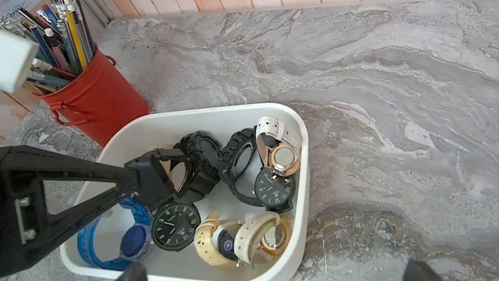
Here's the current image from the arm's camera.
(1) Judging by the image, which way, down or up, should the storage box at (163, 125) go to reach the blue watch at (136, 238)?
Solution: down
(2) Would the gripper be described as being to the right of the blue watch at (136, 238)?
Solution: yes
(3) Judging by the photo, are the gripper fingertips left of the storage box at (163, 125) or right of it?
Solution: right
